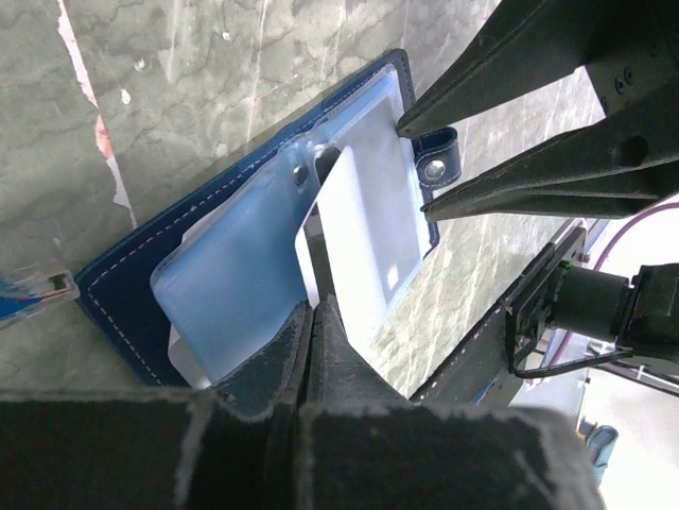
Estimate how far from the lens the point at (510, 231) is.
(1) 60.3 cm
(2) 34.9 cm
2
Between the point at (314, 191) and the point at (510, 231), how far is it?
(1) 47.9 cm
(2) 23.4 cm
(3) 11.4 cm
2
Need to know how much deeper the point at (619, 456) is than the point at (491, 223).
(1) 38.6 cm
(2) 66.6 cm
2
How much is the distance from the point at (598, 264) to the point at (333, 222)?
(1) 32.3 cm
(2) 53.6 cm
(3) 19.5 cm
(4) 88.9 cm
2
Compared with the point at (598, 264), is the point at (314, 191) closer to the camera?
(1) Yes
(2) No
1
